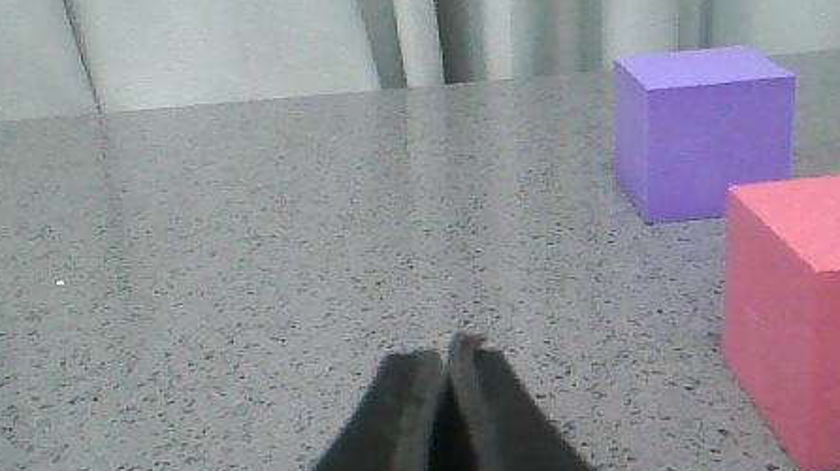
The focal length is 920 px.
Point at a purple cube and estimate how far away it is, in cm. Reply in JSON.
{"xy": [705, 117], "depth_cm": 37.9}
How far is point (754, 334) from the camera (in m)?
0.264
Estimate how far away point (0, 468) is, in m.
0.272
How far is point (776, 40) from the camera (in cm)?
66.1
